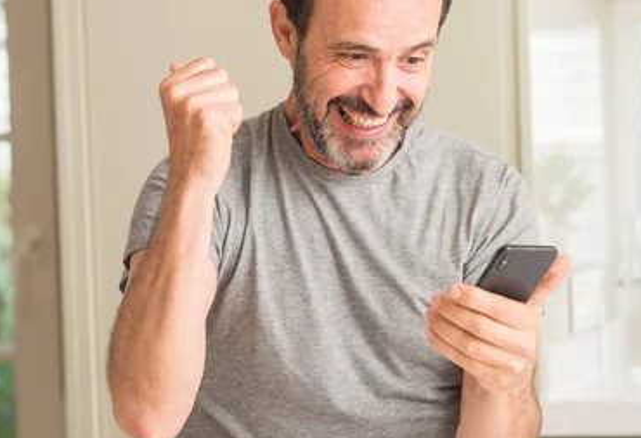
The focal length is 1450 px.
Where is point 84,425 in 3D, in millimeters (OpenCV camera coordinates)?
(-405, 353, 2493)

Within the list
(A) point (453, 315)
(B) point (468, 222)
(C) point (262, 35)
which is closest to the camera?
(A) point (453, 315)

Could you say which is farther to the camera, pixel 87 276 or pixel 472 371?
pixel 87 276

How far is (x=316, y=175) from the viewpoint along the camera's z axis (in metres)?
1.73

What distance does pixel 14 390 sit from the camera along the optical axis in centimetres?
267

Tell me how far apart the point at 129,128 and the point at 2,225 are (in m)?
0.42

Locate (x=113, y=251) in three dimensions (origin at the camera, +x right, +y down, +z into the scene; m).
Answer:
(-0.35, 0.06, 2.47)

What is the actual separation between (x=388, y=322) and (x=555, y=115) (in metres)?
0.88

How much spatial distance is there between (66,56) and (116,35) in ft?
0.31

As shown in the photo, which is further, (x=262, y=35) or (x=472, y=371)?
(x=262, y=35)

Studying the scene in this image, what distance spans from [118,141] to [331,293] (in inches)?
35.1

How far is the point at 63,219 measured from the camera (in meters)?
2.48

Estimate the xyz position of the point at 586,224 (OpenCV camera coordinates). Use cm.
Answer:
(48, 1, 262)

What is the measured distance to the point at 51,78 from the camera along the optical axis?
8.26ft

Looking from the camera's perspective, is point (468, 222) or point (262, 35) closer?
point (468, 222)

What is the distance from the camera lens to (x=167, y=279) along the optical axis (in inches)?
60.8

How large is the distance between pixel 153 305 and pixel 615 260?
1570mm

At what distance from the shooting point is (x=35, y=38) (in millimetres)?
2525

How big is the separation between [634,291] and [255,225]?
55.6 inches

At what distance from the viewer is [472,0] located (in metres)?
2.31

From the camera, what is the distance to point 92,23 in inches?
96.9

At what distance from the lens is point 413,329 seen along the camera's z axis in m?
1.67

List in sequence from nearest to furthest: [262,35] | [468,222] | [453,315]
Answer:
[453,315]
[468,222]
[262,35]
